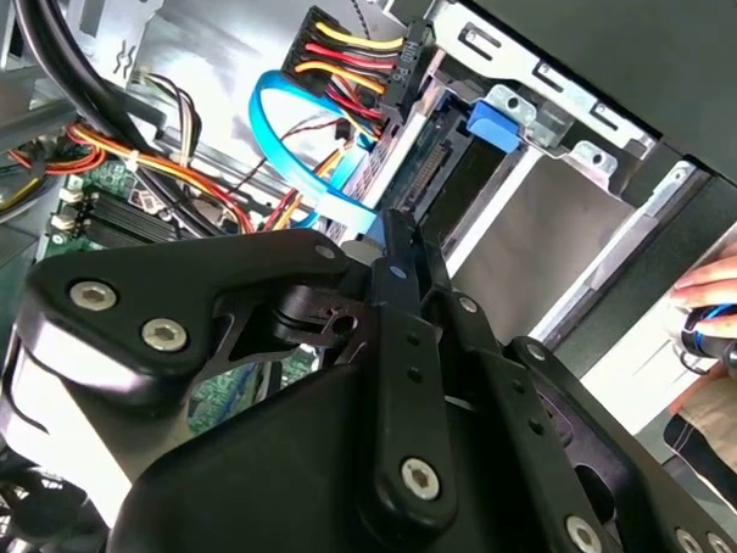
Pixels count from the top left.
As far as I can tell, the spot at [165, 324] is 7.3 cm from the camera.
In this image, the disk at [425, 168] is behind the spot at [495, 426] by roughly 8.6 cm.
The spot at [675, 195] is at a depth of 15.8 cm.
